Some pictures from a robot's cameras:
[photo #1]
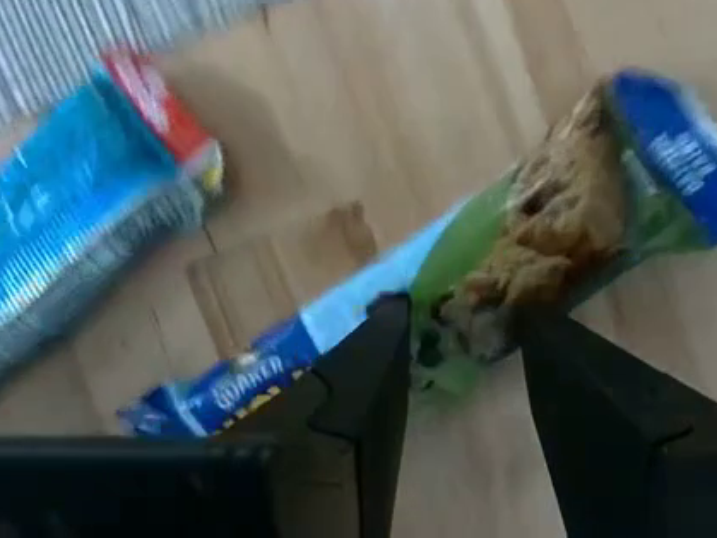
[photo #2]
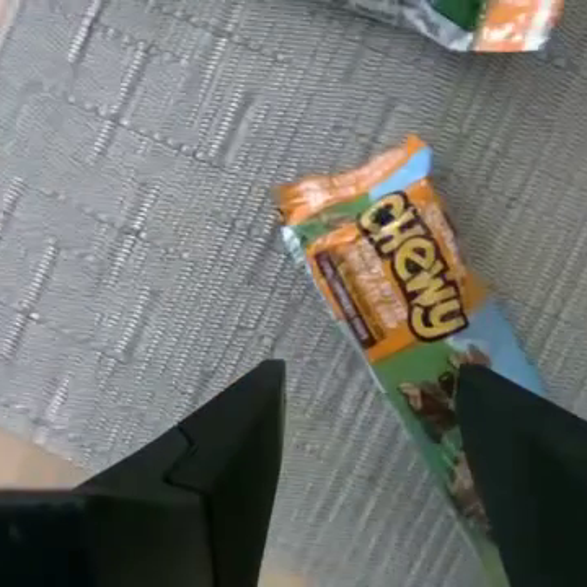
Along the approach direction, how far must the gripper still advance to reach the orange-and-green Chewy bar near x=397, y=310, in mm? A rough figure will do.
14 mm
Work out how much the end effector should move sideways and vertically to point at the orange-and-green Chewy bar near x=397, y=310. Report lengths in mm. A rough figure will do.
right: 4 mm / up: 12 mm
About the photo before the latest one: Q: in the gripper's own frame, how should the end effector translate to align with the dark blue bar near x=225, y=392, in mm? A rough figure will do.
left: 50 mm / down: 11 mm
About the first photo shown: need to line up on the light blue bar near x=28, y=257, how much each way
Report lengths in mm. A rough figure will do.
left: 85 mm / up: 16 mm
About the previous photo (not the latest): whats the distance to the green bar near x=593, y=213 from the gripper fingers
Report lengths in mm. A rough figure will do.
32 mm
